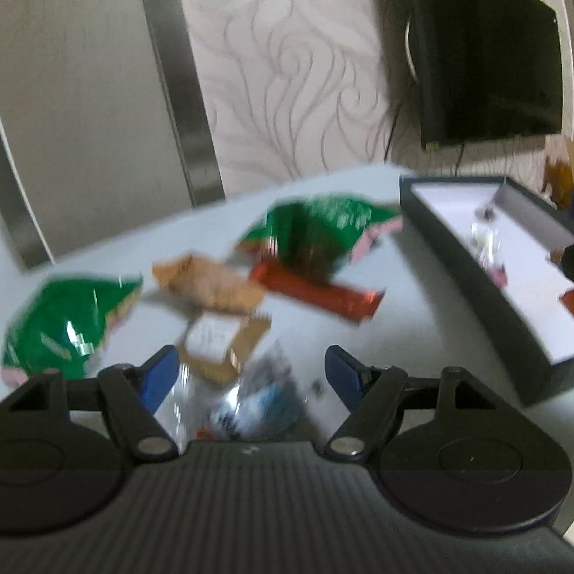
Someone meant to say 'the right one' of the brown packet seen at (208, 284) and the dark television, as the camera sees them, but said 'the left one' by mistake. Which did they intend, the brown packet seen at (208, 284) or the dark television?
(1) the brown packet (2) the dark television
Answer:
2
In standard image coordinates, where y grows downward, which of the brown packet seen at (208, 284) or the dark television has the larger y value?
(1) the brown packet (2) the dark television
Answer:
1
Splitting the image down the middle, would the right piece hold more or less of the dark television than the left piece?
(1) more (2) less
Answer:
1
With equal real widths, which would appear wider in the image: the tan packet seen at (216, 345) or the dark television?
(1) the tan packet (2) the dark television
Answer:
1
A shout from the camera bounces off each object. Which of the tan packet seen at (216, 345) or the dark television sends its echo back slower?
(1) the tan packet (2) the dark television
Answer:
2
